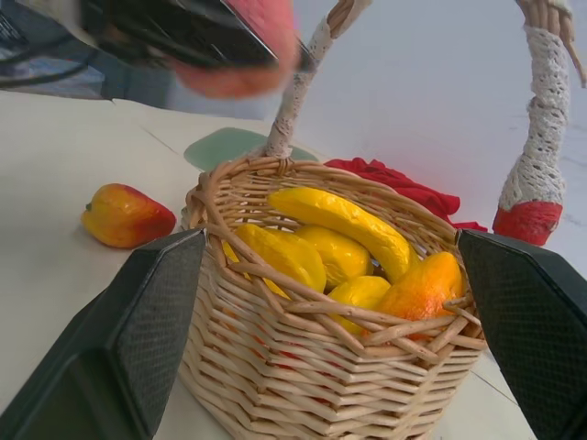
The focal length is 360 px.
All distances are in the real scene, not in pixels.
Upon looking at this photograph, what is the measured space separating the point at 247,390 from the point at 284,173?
183mm

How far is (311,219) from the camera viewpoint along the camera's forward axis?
308mm

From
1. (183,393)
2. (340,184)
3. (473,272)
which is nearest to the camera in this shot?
(473,272)

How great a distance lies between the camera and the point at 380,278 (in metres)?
0.302

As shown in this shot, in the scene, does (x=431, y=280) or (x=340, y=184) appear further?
(x=340, y=184)

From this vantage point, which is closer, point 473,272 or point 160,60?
point 473,272

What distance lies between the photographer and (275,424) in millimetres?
186

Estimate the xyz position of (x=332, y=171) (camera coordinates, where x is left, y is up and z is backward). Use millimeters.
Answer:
(-39, 42, -325)

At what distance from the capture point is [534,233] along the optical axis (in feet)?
0.544

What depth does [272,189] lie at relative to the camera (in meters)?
0.312

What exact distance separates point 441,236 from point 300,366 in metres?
0.185

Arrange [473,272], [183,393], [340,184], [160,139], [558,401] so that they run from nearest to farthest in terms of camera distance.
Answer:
1. [558,401]
2. [473,272]
3. [183,393]
4. [340,184]
5. [160,139]

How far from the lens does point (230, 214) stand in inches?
11.26

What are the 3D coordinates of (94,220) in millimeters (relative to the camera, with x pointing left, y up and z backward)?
(155, -1, -287)

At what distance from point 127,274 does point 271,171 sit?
241 millimetres

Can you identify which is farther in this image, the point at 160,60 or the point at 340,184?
the point at 340,184

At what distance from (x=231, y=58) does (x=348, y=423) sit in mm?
174

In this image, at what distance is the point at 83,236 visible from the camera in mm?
322

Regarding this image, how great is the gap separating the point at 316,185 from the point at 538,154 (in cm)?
18.9

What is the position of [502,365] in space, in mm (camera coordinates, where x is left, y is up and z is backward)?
(-47, -33, -79)

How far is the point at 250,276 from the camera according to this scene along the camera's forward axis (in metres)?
0.163

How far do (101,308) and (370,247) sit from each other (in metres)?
0.276

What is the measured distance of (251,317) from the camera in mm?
168
